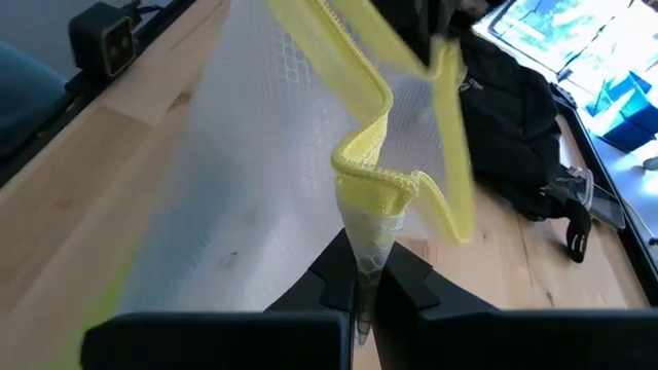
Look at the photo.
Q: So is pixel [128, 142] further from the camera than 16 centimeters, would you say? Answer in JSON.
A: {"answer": true}
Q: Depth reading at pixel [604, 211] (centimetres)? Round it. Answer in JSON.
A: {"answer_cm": 52}
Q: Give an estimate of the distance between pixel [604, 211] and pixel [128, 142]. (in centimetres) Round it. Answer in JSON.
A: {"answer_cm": 65}
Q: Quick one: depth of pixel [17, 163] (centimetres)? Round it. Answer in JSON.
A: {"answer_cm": 24}
